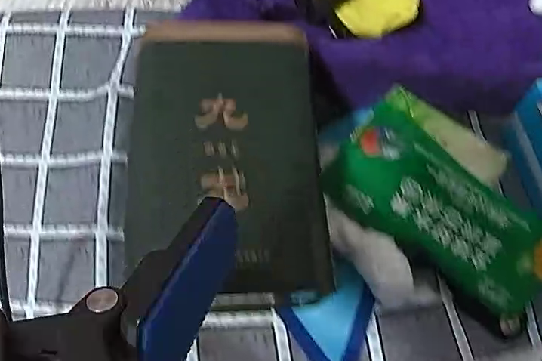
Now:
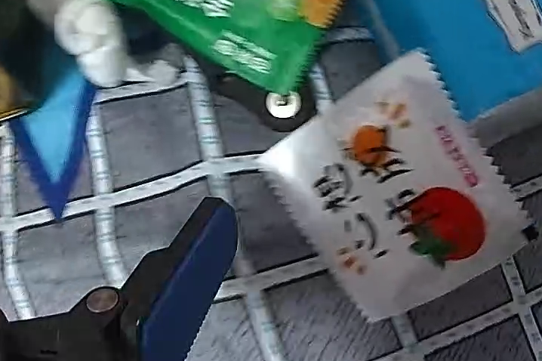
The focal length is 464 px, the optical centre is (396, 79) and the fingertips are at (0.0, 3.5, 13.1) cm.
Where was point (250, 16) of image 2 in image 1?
[503, 269]
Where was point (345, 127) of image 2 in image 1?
out of view
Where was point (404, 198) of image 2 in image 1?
out of view
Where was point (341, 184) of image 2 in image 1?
out of view
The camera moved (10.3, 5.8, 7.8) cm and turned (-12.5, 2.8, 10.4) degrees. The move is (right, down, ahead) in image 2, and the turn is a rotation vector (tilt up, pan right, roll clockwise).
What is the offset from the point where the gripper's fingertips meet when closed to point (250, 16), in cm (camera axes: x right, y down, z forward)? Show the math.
Same point in image 1: (503, 269)
Lens distortion: too large to triangulate
Depth by eye ≈ 15.1 cm
Right of the camera ≈ -4.9 cm
Down from the camera ≈ -2.2 cm
Offset = (right, down, depth) − fingertips = (-4.9, -2.2, 15.1) − (0.0, 3.5, 13.1) = (-4.9, -5.7, 2.0) cm
Would the fingertips close on that exact spot? no
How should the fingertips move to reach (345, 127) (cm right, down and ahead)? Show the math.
Same point in image 1: out of view, so can't triangulate
Depth by eye ≈ 13.1 cm
Right of the camera = (x − centre x) × depth ÷ focal length = (345 − 396) × 13.1 ÷ 464 = -1.4 cm
Down from the camera = (y − centre y) × depth ÷ focal length = (127 − 79) × 13.1 ÷ 464 = 1.4 cm
Offset = (right, down, depth) − fingertips = (-1.4, 1.4, 13.1) − (0.0, 3.5, 13.1) = (-1.4, -2.1, 0.0) cm
Would the fingertips close on that exact spot? no
